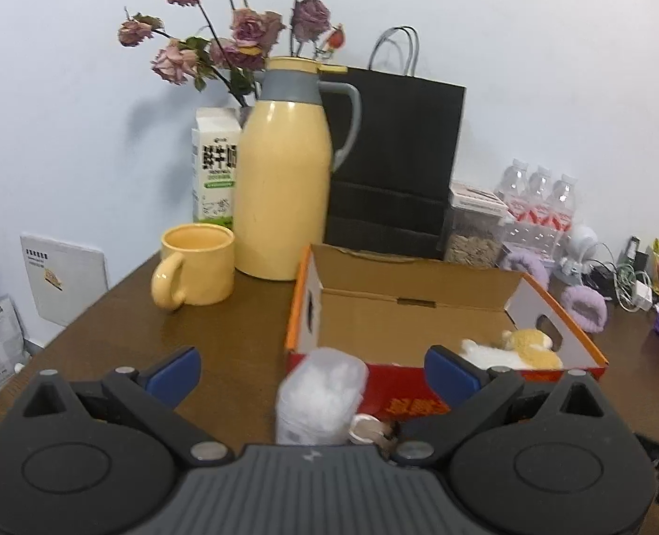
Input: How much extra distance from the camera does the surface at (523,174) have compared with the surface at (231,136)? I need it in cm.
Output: roughly 9 cm
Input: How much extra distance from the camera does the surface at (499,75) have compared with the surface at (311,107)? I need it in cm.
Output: roughly 13 cm
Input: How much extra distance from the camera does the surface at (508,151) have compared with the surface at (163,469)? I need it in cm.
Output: roughly 58 cm
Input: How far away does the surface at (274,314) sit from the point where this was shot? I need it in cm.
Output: roughly 42 cm
